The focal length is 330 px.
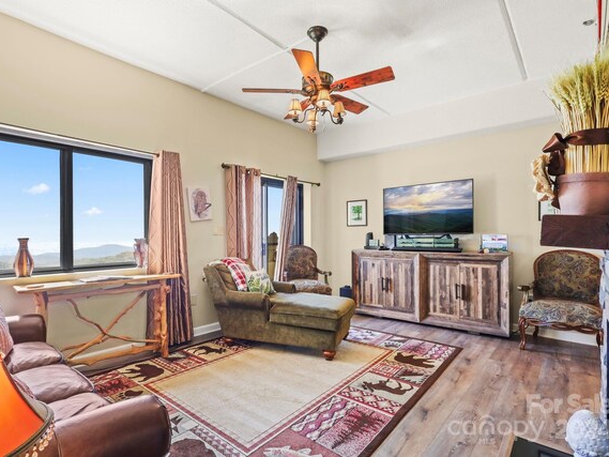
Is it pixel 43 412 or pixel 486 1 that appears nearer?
pixel 43 412

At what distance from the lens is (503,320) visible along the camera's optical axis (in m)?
3.88

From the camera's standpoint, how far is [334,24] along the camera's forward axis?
2.74m

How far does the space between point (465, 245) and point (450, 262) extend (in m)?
0.48

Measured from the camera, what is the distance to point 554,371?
2999 mm

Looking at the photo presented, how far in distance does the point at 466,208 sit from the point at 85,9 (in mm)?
4473

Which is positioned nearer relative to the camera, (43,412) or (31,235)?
(43,412)

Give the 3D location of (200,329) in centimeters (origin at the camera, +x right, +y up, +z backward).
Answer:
(-125, -121, -398)

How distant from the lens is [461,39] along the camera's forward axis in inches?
119

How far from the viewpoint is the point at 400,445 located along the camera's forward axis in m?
1.96

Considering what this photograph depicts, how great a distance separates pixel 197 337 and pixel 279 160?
2766 millimetres

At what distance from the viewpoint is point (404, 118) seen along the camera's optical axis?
482 cm

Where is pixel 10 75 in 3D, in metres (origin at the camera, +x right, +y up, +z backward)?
(-2.38, 1.24, -2.63)

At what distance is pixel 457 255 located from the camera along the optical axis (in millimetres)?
4214

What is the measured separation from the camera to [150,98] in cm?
354

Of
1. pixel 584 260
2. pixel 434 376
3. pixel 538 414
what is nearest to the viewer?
pixel 538 414

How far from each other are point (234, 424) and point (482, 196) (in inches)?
157

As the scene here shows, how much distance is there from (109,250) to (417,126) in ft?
13.7

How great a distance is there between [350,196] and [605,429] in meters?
4.60

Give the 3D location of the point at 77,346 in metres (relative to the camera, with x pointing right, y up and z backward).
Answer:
(-2.01, -1.04, -2.89)

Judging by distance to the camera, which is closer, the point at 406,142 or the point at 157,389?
the point at 157,389

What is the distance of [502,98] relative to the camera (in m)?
4.04

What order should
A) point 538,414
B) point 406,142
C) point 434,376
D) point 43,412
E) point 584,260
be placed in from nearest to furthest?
1. point 43,412
2. point 538,414
3. point 434,376
4. point 584,260
5. point 406,142
